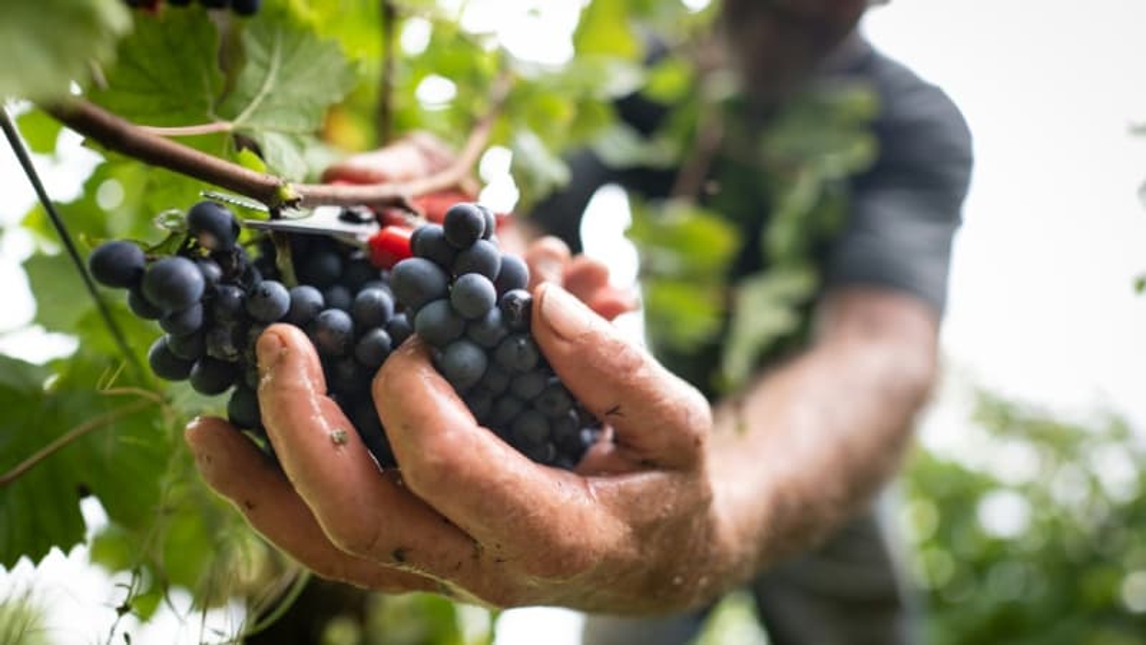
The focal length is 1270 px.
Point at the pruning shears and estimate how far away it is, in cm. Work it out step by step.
Position in the image: (337, 228)
Opposite edges: (204, 195), (408, 244)
Span in the image = sqrt((408 - 204)**2 + (244 - 195)**2) = 210 px
Physical span ~ 7.0 cm
Depth = focal length * physical span / span in the image = 1270 * 7.0 / 210 = 42.3 cm
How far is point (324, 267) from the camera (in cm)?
42.0
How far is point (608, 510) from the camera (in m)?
0.416
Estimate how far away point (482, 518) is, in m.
0.379
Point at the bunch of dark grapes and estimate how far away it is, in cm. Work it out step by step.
Position in the image: (355, 321)
Opposite edges: (89, 265), (596, 424)
Span in the image = sqrt((596 - 89)**2 + (424 - 265)**2) = 531 px
Physical span ~ 16.6 cm
Depth = focal length * physical span / span in the image = 1270 * 16.6 / 531 = 39.7 cm
